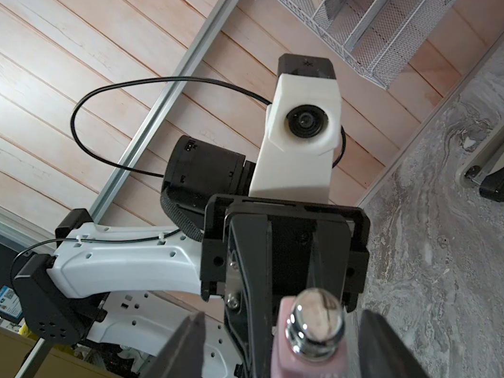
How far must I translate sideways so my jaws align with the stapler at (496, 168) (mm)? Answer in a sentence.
Lining my fingers up with the stapler at (496, 168) takes a sideways move of 262 mm right.
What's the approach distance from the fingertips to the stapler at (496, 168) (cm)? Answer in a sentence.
The forward distance from the fingertips along the gripper's pointing direction to the stapler at (496, 168) is 29.7 cm.
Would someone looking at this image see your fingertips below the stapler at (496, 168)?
Yes.
